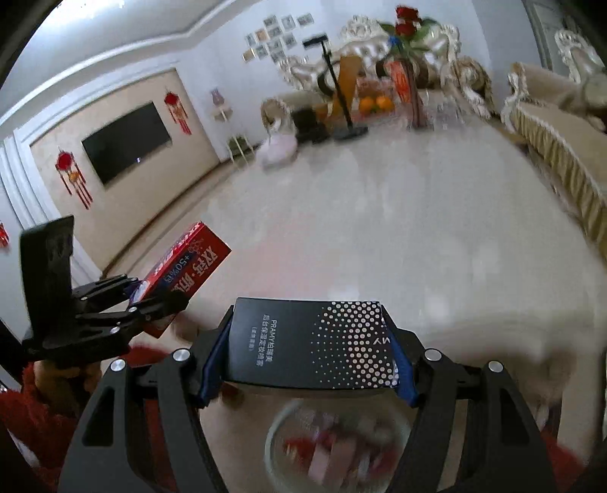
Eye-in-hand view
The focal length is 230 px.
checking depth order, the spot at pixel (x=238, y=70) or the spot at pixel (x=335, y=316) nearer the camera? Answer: the spot at pixel (x=335, y=316)
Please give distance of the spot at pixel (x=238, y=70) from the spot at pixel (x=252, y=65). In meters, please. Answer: 0.24 m
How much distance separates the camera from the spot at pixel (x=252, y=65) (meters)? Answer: 2.45 m
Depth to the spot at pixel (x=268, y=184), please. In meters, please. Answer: 0.53 m
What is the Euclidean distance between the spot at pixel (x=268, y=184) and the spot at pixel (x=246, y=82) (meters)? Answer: 3.21 m
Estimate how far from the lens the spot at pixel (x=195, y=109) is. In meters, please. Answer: 2.87 m
